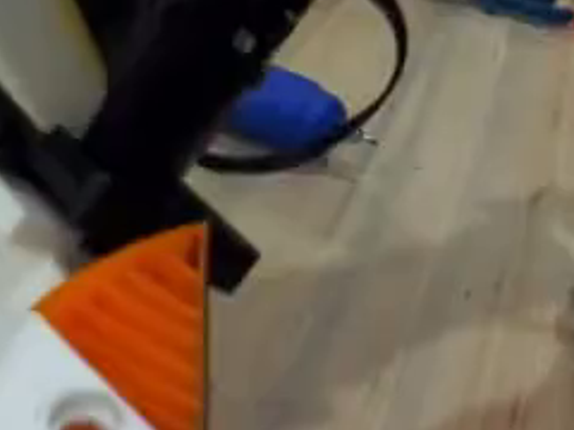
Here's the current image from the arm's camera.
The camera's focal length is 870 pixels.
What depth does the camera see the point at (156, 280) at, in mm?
139 mm

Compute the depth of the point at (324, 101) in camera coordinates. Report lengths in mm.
529 mm

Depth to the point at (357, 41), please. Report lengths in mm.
714 mm

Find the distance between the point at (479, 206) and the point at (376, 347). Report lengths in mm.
163 mm

